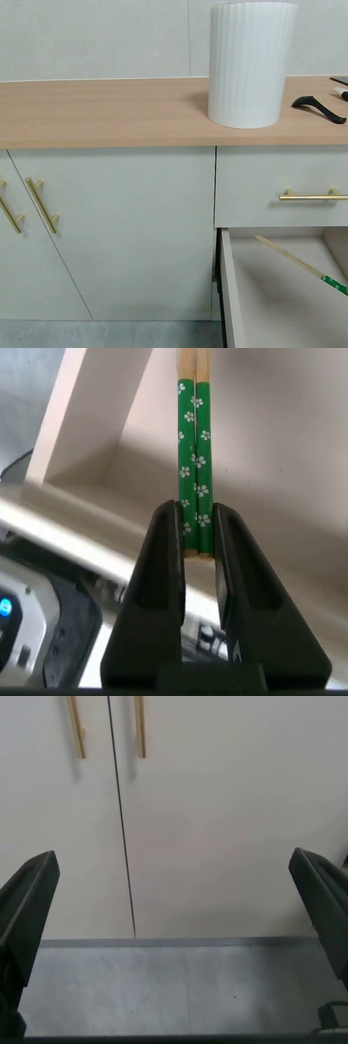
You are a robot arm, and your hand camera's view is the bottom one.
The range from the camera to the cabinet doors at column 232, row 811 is 50 cm.
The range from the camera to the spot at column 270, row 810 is 50 cm.
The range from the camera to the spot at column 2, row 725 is 38 cm.
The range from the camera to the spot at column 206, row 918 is 67 cm.
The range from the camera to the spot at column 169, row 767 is 44 cm.
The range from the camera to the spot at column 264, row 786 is 47 cm.
